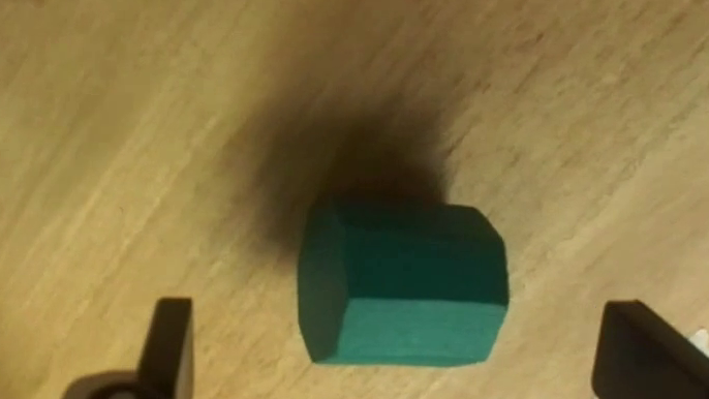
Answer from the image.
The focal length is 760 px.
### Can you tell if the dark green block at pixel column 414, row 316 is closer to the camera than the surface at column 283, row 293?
yes

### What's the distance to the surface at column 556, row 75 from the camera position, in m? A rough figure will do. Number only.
0.19

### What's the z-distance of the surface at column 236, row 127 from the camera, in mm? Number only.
173

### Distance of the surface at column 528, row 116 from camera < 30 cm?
yes

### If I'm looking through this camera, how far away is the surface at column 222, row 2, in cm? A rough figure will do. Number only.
16

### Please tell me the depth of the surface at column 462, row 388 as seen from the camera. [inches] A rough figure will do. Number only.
9

